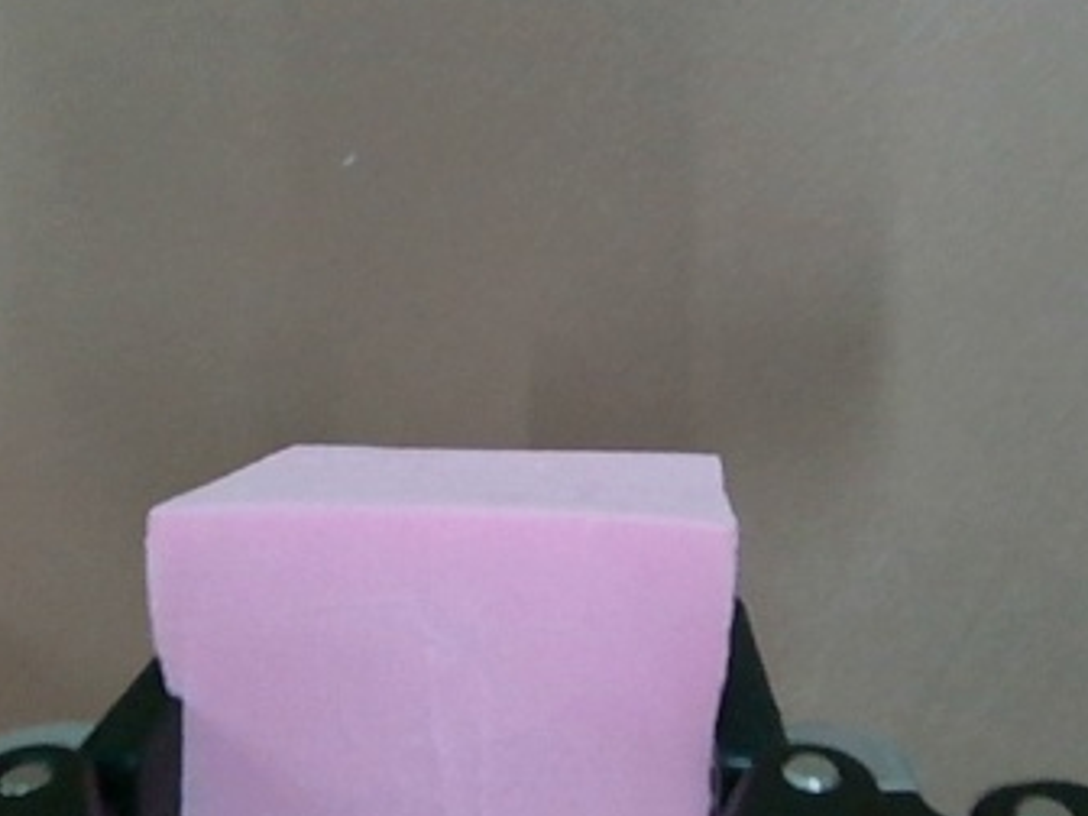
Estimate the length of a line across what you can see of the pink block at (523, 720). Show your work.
Actual size ~ 5.3 cm
Opposite edges: (189, 720), (714, 720)
Size in the image = 714 - 189 = 525 px
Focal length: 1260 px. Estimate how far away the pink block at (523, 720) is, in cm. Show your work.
Depth = focal length * actual size / size in the image = 1260 * 5.3 / 525 = 12.7 cm
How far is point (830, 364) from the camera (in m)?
0.20
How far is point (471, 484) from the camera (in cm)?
14.0
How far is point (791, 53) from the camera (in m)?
0.20
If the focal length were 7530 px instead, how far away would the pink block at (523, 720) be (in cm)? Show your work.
Depth = focal length * actual size / size in the image = 7530 * 5.3 / 525 = 76.0 cm
